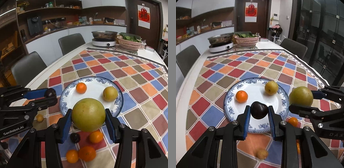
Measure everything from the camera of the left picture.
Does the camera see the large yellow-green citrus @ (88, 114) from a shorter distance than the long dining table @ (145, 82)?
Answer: Yes.
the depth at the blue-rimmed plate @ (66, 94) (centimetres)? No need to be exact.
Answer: 29 cm.
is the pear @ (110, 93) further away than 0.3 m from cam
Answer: No.
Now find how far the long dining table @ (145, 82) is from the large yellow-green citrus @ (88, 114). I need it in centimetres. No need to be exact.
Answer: 35 cm.
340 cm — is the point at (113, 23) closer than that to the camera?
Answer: Yes.
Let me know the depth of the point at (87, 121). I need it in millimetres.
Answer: 81 mm.
